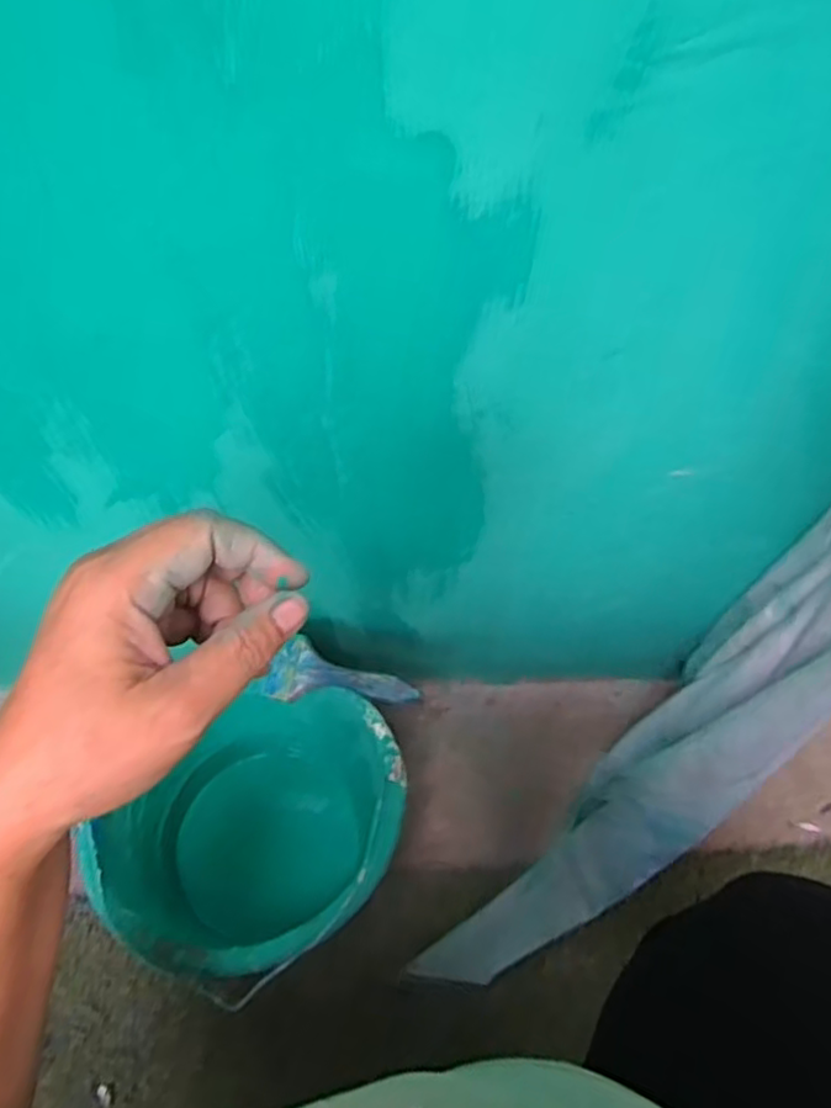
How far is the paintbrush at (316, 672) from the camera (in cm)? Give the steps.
Edge pixels: (285, 642), (417, 700)
Real span across the line of sight ≈ 12.2 cm
Span in pixels = √((417 - 285)² + (700 - 642)²) = 144 px
Focal length ≈ 790 px
Depth = focal length × real span / span in pixels = 790 × 12.2 / 144 = 66.9 cm
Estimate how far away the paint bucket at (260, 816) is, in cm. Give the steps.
Edge pixels: (118, 941), (388, 724)
Real span across the line of sight ≈ 29.2 cm
Span in pixels = √((388 - 118)² + (941 - 724)²) = 346 px
Depth = focal length × real span / span in pixels = 790 × 29.2 / 346 = 66.7 cm
